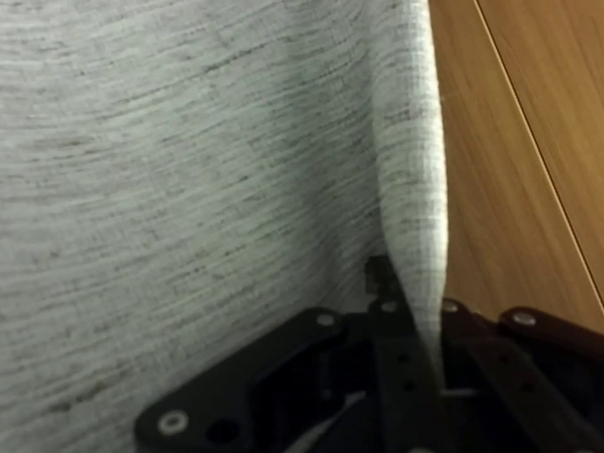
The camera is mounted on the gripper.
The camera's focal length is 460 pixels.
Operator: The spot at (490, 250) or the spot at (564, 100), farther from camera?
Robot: spot at (490, 250)
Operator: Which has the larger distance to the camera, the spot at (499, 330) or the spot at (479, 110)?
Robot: spot at (479, 110)
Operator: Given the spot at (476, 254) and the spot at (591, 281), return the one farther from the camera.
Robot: spot at (476, 254)
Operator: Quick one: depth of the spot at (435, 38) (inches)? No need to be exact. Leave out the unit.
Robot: 38
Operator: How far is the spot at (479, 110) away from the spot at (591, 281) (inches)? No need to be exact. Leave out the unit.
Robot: 16
